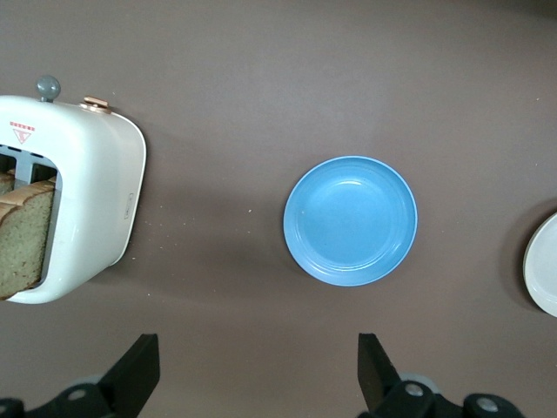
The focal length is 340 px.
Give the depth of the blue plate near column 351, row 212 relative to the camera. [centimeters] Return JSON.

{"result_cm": 51.9}

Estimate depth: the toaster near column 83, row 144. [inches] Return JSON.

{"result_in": 13.6}

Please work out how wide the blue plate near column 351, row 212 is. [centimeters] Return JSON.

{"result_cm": 20.0}

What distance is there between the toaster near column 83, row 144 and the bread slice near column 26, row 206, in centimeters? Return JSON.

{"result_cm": 8.1}

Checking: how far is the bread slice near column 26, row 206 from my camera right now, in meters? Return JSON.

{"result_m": 0.315}

